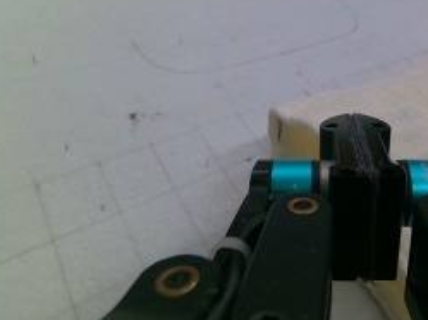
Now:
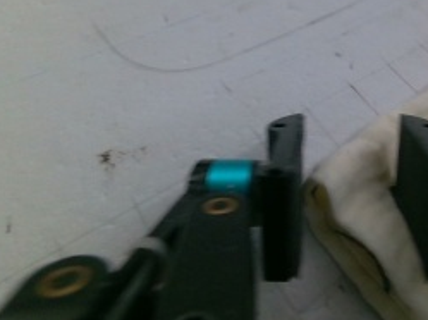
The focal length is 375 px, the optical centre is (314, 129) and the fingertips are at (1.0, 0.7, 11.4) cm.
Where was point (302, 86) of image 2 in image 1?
[272, 89]
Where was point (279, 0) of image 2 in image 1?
[260, 38]
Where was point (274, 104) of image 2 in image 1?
[250, 97]
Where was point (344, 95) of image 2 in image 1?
[301, 97]
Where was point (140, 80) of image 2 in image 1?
[159, 75]
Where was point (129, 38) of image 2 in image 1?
[154, 50]
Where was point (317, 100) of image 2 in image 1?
[281, 98]
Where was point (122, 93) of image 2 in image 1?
[147, 81]
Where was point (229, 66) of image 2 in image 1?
[222, 73]
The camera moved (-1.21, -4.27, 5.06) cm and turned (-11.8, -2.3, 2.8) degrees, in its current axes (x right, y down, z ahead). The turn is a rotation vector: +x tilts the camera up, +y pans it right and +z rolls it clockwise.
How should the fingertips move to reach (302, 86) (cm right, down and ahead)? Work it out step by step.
Match in image 1: (272, 89)
Lens distortion: small
With the camera's turn undone = (272, 89) rotated by (11.8, 2.3, -2.8) degrees = (282, 10)
Shift in y = 10 - 86 = -76 px
Pixels from centre = 10 - 129 = -119 px
Depth = (focal length × move down - pixels from centre × move ahead) / shift = (375 × (-4.27) - (-119) × 5.06) / (-76) = (-1601.25 - (-602.14)) / (-76) = -999.11 / (-76) = 13.1 cm
Right of the camera = (x - centre x) × depth / focal length = (302 - 314) × 13.1 / 375 = -0.4 cm
Down from the camera = (y - centre y) × depth / focal length = (86 - 129) × 13.1 / 375 = -1.5 cm
Offset = (right, down, depth) - fingertips = (-0.4, -1.5, 13.1) - (1.0, 0.7, 11.4) = (-1.4, -2.2, 1.7) cm
Is that point where the fingertips would close? no
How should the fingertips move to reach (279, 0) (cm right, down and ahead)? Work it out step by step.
Match in image 1: (260, 38)
Lens distortion: small
With the camera's turn undone = (260, 38) rotated by (11.8, 2.3, -2.8) degrees = (265, -46)
Shift in y = -46 - 0 = -46 px
Pixels from centre = -46 - 129 = -175 px
Depth = (focal length × move down - pixels from centre × move ahead) / shift = (375 × (-4.27) - (-175) × 5.06) / (-46) = (-1601.25 - (-885.5)) / (-46) = -715.75 / (-46) = 15.6 cm
Right of the camera = (x - centre x) × depth / focal length = (279 - 314) × 15.6 / 375 = -1.5 cm
Down from the camera = (y - centre y) × depth / focal length = (0 - 129) × 15.6 / 375 = -5.4 cm
Offset = (right, down, depth) - fingertips = (-1.5, -5.4, 15.6) - (1.0, 0.7, 11.4) = (-2.5, -6.1, 4.2) cm
Is that point where the fingertips would close? no
